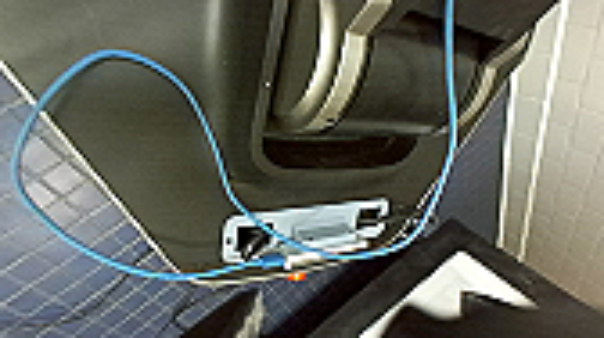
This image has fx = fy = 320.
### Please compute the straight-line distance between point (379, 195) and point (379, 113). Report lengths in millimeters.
188 mm.

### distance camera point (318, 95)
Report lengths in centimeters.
21.8 cm.

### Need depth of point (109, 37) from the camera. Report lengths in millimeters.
211 mm.

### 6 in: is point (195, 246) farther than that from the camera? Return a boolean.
True

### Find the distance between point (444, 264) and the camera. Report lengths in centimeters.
87.4 cm.

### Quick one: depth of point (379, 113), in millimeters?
243 mm.

